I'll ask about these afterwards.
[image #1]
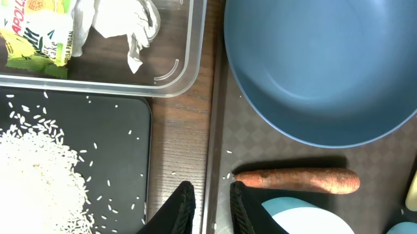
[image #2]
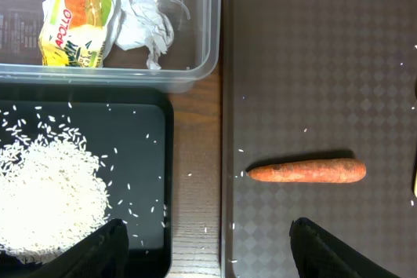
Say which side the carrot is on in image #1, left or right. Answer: Right.
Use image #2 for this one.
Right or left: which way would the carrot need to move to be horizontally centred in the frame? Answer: Left.
